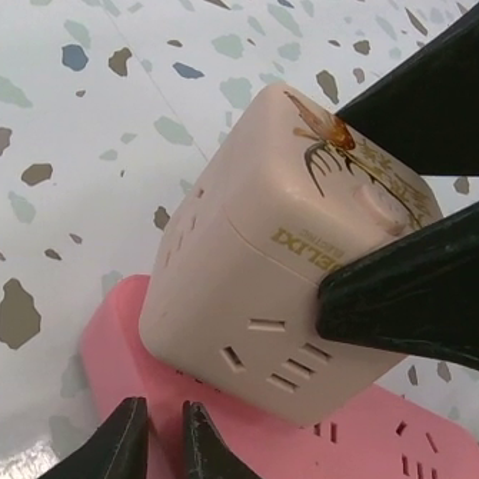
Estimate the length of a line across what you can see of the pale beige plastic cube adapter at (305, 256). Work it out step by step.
True span ≈ 7.2 cm
Edge pixels: (221, 389), (376, 146)
Span in pixels = √((376 - 221)² + (389 - 146)²) = 288 px
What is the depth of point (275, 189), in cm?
10.3
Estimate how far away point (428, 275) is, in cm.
9.7
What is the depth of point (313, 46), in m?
0.326
